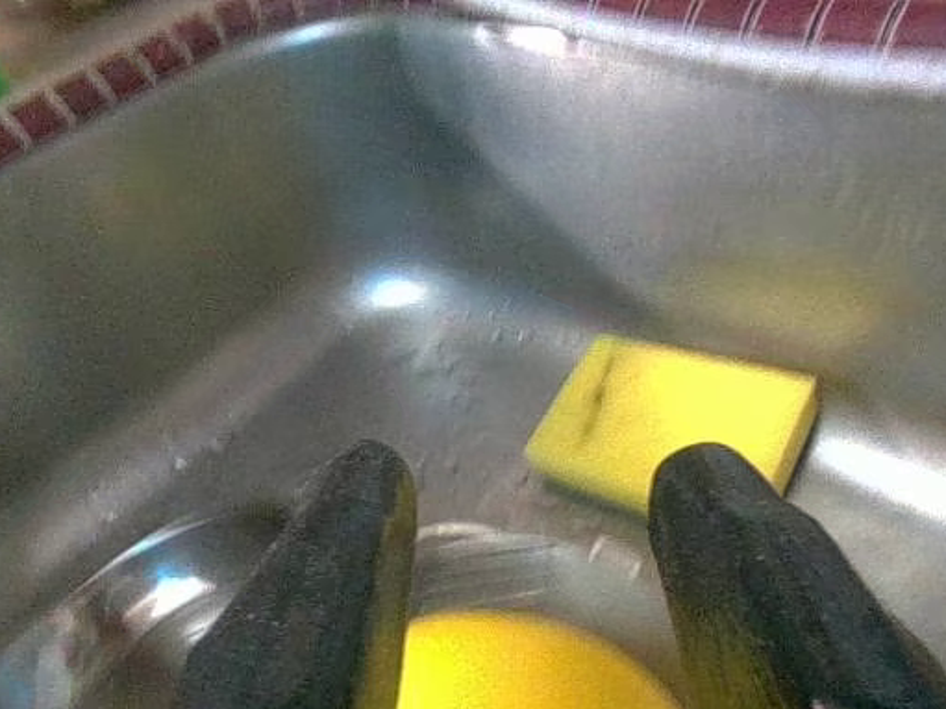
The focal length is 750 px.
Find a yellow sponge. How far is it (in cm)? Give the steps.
Position in the image: (634, 402)
Endpoints: (551, 408), (796, 458)
Size in pixels = sqrt((796 - 551)**2 + (458 - 408)**2) = 250 px
Real size ~ 9.5 cm
Distance from the camera = focal length * real size / size in pixels = 750 * 9.5 / 250 = 28.5 cm
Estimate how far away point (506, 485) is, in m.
0.311
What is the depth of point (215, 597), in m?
0.293
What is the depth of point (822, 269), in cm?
22.5
